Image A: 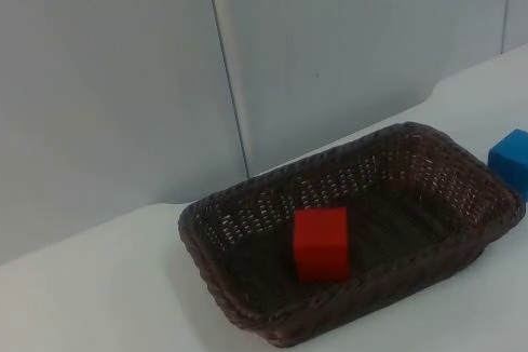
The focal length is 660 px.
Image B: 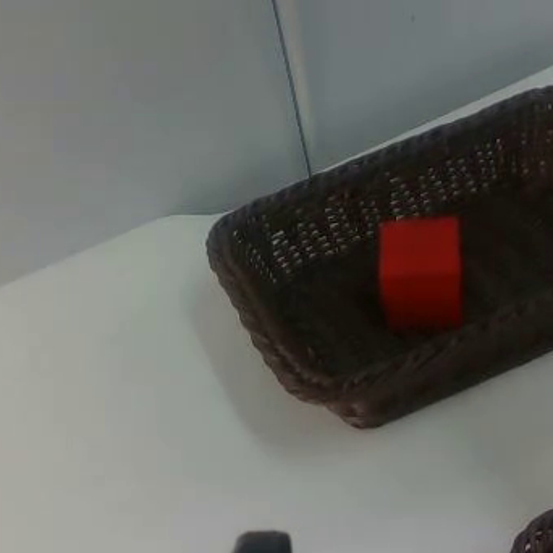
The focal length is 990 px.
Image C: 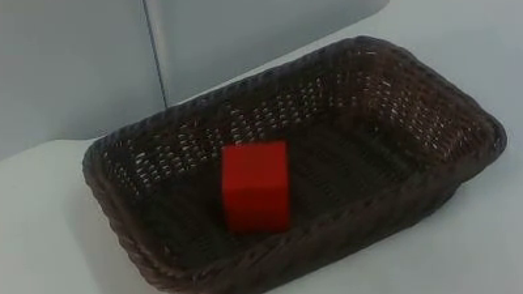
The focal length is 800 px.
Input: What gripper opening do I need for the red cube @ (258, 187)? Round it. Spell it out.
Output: five centimetres
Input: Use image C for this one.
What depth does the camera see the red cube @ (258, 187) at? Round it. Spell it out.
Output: sixty centimetres
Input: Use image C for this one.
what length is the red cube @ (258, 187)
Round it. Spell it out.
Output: seven centimetres
